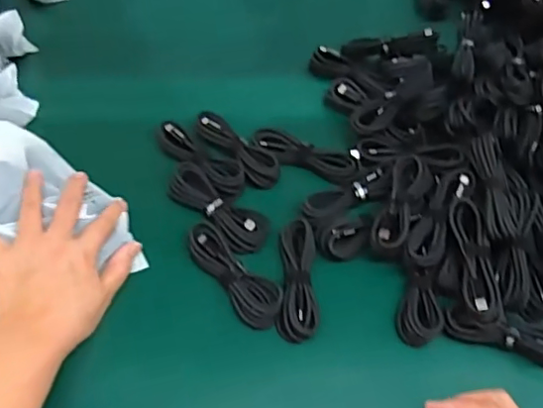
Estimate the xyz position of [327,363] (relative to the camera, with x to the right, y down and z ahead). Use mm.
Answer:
(47, 134, 472)

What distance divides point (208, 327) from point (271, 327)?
5.6cm

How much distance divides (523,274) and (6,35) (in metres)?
0.586

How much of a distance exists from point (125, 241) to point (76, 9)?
37.9 centimetres

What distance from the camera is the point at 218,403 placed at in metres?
0.465

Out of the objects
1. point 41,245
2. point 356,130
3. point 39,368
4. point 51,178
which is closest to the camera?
point 39,368

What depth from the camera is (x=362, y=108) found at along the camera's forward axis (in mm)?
596

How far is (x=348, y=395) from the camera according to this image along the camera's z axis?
462mm

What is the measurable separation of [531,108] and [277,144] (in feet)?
0.871

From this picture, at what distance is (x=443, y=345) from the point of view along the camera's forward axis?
1.590 ft

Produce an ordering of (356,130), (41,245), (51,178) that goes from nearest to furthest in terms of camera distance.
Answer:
(41,245)
(51,178)
(356,130)

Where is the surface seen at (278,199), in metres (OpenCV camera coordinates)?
(0.007, -0.004, 0.549)

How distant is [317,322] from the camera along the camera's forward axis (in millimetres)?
483

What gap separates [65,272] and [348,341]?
0.242 m

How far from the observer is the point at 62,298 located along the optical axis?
448mm

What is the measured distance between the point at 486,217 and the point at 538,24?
31.4 cm

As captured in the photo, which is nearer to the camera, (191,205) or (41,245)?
(41,245)

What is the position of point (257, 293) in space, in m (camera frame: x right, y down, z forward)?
(-0.012, 0.078, 0.490)

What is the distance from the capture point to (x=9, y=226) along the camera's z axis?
1.540 feet

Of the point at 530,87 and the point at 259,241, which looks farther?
the point at 530,87

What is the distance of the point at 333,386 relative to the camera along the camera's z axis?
464 millimetres

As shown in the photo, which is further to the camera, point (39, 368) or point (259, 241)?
point (259, 241)

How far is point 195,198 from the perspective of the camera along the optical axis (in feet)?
1.765
